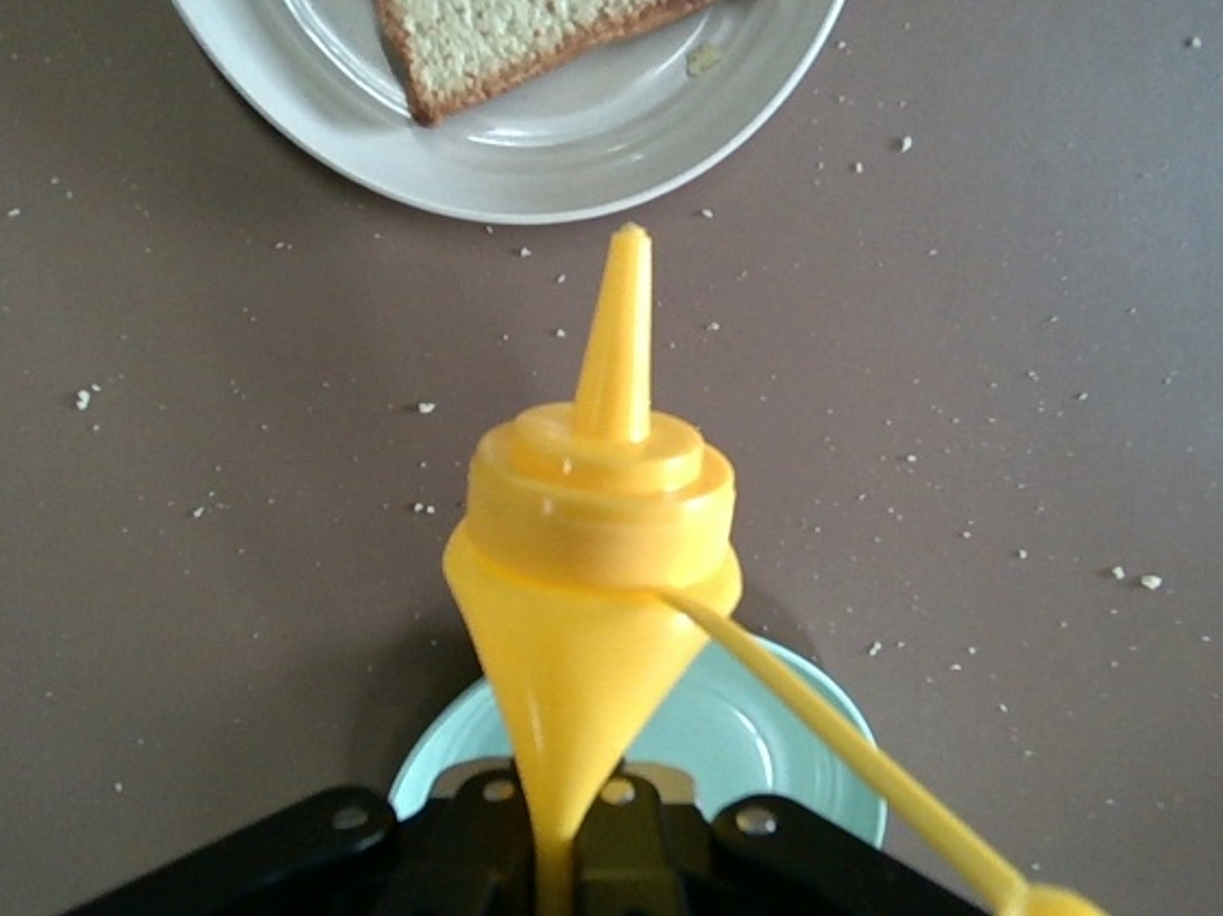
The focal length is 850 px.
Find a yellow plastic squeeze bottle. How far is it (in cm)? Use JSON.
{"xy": [602, 500], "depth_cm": 11.6}
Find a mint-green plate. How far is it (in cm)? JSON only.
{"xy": [718, 729], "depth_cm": 33.8}
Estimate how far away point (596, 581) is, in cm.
11.6
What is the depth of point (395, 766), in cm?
32.6
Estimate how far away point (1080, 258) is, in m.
0.305
